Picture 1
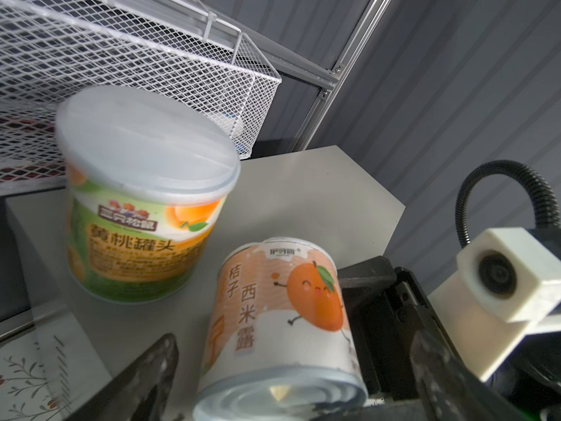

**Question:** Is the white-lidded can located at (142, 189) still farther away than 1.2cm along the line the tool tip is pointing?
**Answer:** yes

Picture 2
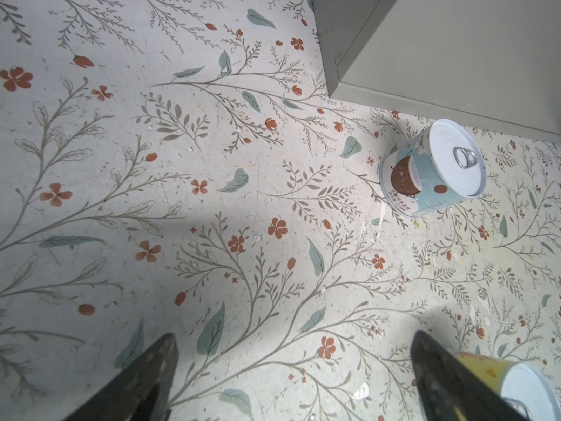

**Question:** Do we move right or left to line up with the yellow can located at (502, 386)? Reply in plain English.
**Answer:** Pretty sure it's right.

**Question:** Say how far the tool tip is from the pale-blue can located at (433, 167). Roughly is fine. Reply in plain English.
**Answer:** Distance is 18cm.

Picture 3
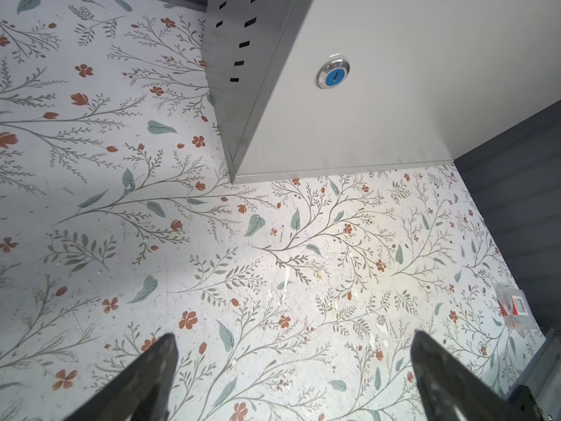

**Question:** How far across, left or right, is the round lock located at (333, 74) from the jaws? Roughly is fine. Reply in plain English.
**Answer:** 3cm right, approximately.

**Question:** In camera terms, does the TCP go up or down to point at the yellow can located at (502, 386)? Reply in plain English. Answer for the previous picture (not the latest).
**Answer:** Down, in its own frame.

